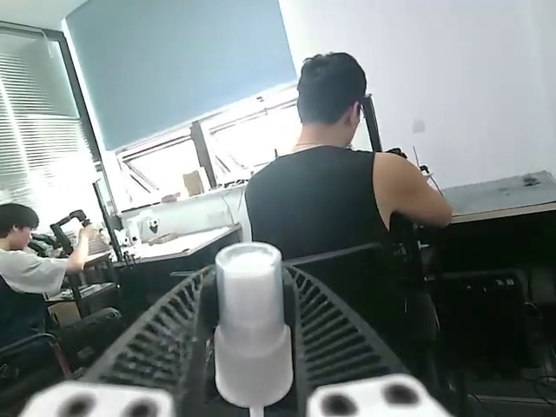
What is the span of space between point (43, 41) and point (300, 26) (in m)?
2.062

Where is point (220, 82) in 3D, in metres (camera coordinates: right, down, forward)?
(-0.299, -0.704, 2.272)

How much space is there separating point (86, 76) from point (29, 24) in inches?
20.17

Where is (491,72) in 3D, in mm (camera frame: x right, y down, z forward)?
(800, -485, 1447)

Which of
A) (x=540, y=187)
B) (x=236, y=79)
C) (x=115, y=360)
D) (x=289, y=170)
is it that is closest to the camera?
(x=115, y=360)

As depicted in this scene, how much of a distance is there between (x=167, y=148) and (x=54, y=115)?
94.8 cm

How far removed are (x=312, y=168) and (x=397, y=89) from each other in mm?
1057

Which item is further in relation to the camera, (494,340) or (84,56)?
(84,56)

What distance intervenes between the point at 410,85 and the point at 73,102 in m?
2.481

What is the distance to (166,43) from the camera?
2394mm

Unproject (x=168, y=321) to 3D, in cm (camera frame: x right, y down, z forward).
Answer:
(-2.6, 3.0, 10.1)

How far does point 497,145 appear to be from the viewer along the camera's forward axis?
4.933 feet

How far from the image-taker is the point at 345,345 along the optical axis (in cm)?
9.4

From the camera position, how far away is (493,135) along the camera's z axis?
59.18 inches

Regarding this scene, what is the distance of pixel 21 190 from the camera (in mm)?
2676

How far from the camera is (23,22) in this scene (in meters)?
2.719

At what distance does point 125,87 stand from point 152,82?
0.868 feet

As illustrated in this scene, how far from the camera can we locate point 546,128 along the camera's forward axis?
4.486 feet

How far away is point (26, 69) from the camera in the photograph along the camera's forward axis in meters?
2.779

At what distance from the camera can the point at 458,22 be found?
148.2cm

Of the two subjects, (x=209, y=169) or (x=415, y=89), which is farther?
(x=209, y=169)

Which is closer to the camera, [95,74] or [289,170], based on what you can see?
[289,170]

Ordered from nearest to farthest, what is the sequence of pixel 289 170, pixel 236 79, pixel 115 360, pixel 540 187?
pixel 115 360, pixel 289 170, pixel 540 187, pixel 236 79
